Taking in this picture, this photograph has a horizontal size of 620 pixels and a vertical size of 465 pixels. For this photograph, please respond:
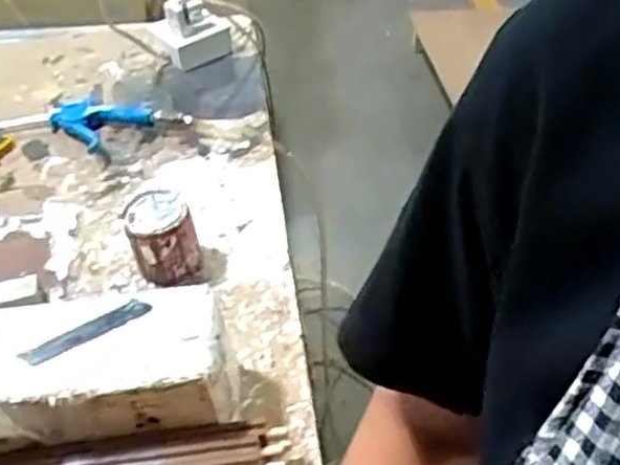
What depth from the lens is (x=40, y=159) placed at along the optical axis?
1.011 m

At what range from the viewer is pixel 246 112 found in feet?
3.439

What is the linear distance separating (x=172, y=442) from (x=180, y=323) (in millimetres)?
89

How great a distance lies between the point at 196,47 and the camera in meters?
1.139

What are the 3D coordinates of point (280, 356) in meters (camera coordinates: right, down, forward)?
(-0.027, 0.112, 0.696)

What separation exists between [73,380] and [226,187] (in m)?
0.379

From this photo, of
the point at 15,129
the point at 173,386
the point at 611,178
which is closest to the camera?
the point at 611,178

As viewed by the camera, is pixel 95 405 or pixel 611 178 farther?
pixel 95 405

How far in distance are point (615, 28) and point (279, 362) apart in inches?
19.97

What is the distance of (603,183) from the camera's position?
0.780 ft

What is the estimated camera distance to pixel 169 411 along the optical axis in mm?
575

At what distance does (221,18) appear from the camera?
3.823ft

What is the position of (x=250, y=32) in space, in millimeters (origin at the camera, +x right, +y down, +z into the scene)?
(-93, -313, 1208)

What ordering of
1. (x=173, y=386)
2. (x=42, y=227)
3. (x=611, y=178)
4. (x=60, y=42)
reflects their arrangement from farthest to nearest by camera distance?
(x=60, y=42) → (x=42, y=227) → (x=173, y=386) → (x=611, y=178)

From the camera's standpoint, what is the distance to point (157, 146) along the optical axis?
0.998 m

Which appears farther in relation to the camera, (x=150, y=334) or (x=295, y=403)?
(x=295, y=403)

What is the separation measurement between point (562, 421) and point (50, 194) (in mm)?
808

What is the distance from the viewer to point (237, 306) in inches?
29.51

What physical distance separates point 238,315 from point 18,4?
140.3 cm

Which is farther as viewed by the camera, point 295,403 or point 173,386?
point 295,403

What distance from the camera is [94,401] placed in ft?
1.846

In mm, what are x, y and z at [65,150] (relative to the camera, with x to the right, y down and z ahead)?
(-324, -109, 1031)

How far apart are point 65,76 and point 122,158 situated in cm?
31.8
